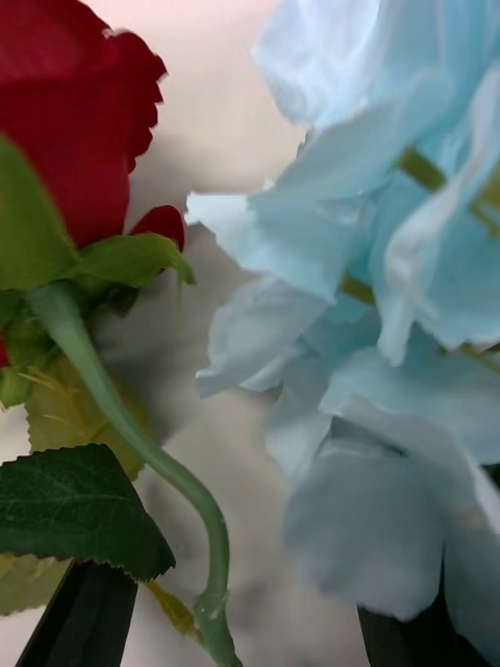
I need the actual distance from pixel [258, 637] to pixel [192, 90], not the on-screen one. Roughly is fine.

0.17 metres

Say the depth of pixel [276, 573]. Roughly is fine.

0.11 metres

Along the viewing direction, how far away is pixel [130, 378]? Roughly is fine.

0.12 metres

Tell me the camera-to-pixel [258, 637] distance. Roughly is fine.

0.11 metres

